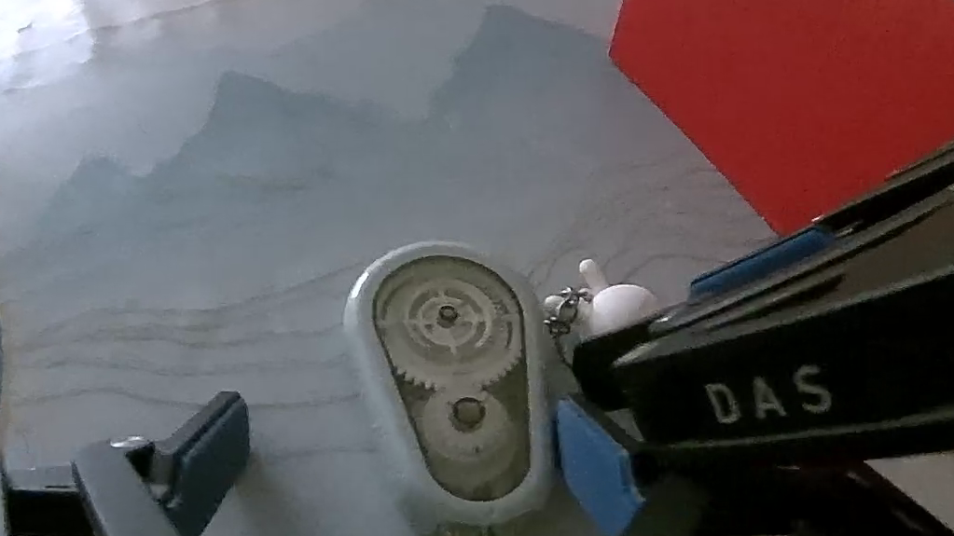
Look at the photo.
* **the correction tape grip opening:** 4.4 cm
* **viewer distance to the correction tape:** 15.6 cm
